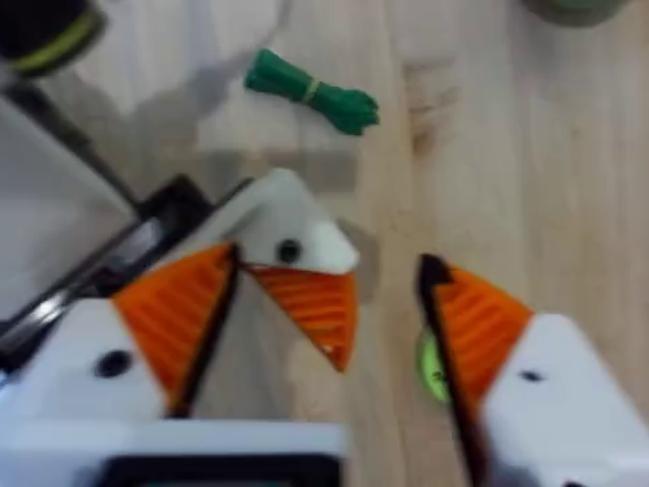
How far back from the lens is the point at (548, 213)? It's about 42.7 centimeters away.
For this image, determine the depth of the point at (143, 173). The depth is 36.0 centimeters.
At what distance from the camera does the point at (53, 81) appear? 34.0 centimeters.
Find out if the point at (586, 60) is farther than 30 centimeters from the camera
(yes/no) yes
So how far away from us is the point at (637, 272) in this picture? 45.4 centimeters or so.
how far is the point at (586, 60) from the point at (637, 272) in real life 19.6 centimeters or so.
